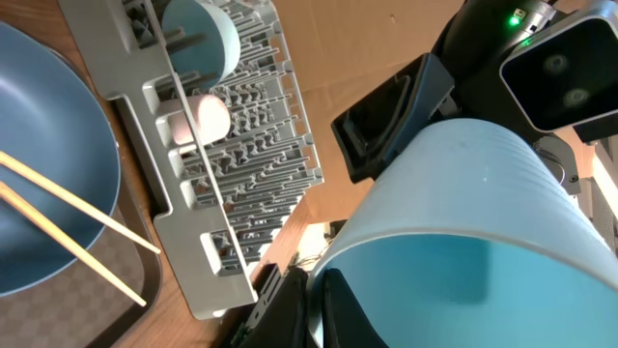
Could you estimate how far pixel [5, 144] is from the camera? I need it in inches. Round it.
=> 10 in
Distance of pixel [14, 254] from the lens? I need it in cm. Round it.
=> 24 cm
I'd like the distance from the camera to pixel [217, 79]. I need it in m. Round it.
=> 0.43 m
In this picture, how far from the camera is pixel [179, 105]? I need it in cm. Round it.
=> 35 cm
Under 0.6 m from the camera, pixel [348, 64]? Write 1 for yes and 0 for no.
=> 0
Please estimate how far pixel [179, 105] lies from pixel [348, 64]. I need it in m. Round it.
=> 0.60 m
